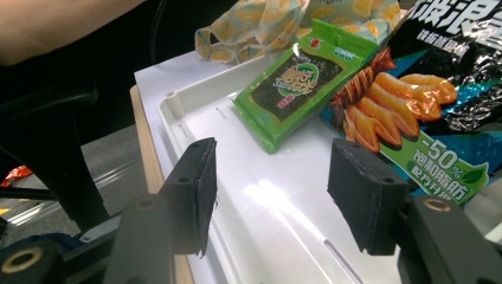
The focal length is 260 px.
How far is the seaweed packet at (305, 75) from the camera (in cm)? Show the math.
Actual size ~ 14.9 cm
Opposite edges: (252, 128), (350, 33)
Size in pixels = sqrt((350 - 252)**2 + (128 - 33)**2) = 136 px
Depth = focal length * actual size / size in pixels = 260 * 14.9 / 136 = 28.5 cm
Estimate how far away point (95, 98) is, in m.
0.397
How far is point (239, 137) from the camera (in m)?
0.298
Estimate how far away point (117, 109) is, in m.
1.381
